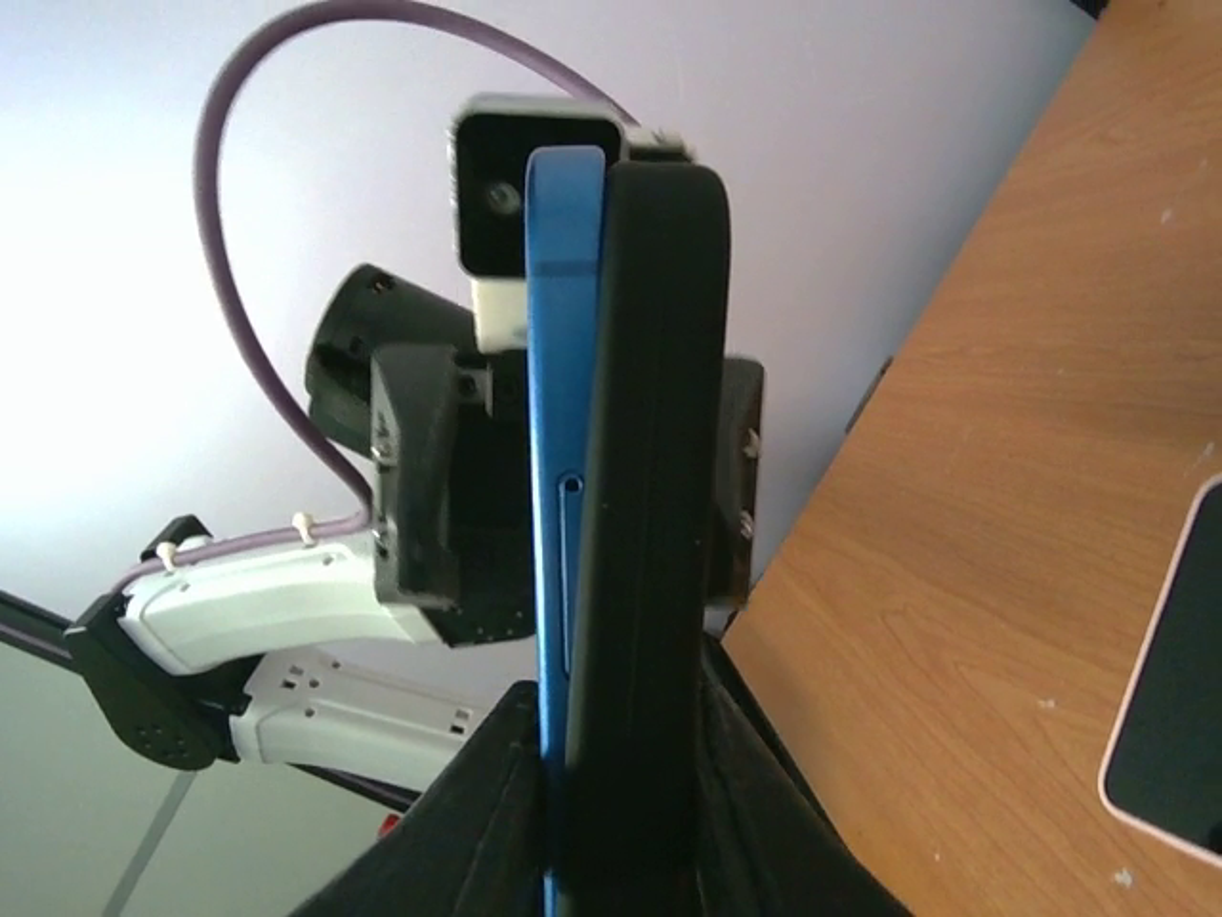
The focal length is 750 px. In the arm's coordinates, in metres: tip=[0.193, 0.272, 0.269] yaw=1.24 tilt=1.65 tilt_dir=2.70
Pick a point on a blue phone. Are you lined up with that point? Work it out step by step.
Blue phone: pixel (566, 176)
Spot straight below the gripper: below the image
Error right in the image ≈ 0.052 m
Error up in the image ≈ -0.002 m
Image right, in the arm's axes = (cos(yaw), sin(yaw)) = (cos(1.24), sin(1.24)) = (0.325, 0.946)
Image up, in the arm's axes = (-sin(yaw), cos(yaw)) = (-0.946, 0.325)
Move = error right × image right + error up × image up = 0.052 × (0.325, 0.946) + (-0.002) × (-0.946, 0.325) = (0.019, 0.049) m
Goal = tip + move = (0.193, 0.272) + (0.019, 0.049) = (0.212, 0.321) m
Length of the move = √(0.019² + 0.049²) = 0.053 m
Lined up (within 0.02 m)? 0.053 ≥ 0.02, so no
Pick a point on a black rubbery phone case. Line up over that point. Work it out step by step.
Black rubbery phone case: pixel (663, 291)
Spot straight below the gripper: below the image
Error right in the image ≈ 0.048 m
Error up in the image ≈ -0.010 m (measured in the arm's xy plane; from this camera angle, the point appears above the landing spot)
Image right, in the arm's axes = (cos(yaw), sin(yaw)) = (cos(1.24), sin(1.24)) = (0.325, 0.946)
Image up, in the arm's axes = (-sin(yaw), cos(yaw)) = (-0.946, 0.325)
Move = error right × image right + error up × image up = 0.048 × (0.325, 0.946) + (-0.010) × (-0.946, 0.325) = (0.025, 0.042) m
Goal = tip + move = (0.193, 0.272) + (0.025, 0.042) = (0.218, 0.314) m
Length of the move = √(0.025² + 0.042²) = 0.049 m
Lined up before the move (within 0.02 m)? 0.049 ≥ 0.02, so no
